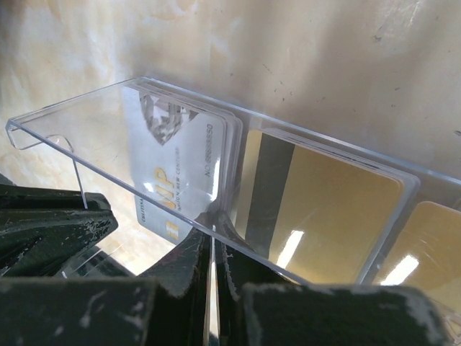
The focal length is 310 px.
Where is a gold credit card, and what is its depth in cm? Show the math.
Pixel: (318, 203)
Edges: (240, 190), (378, 238)
Size in the image = sqrt((378 - 240)^2 + (238 - 190)^2) = 146 px
Physical size: about 5.6 cm
Distance = focal length * physical size / size in the image = 310 * 5.6 / 146 = 11.9 cm
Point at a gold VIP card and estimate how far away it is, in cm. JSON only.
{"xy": [458, 256], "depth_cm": 10.1}
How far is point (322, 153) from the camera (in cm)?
11.0
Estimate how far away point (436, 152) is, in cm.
9.4
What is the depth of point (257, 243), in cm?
14.1
